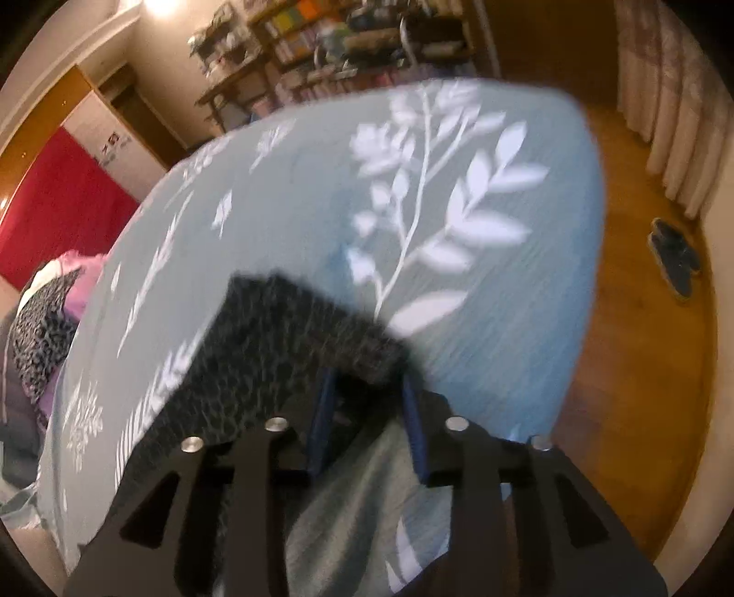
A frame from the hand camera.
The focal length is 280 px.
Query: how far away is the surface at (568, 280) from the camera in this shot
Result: About 114 millimeters.
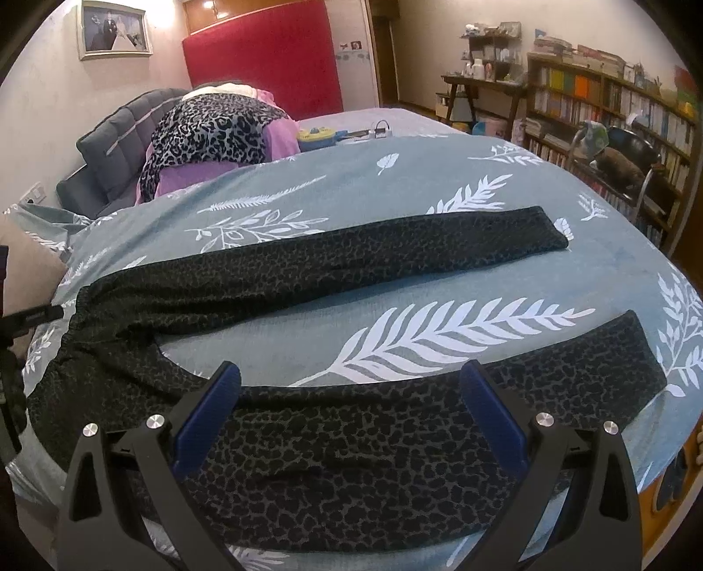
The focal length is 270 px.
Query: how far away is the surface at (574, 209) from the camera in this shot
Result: About 383 millimeters.
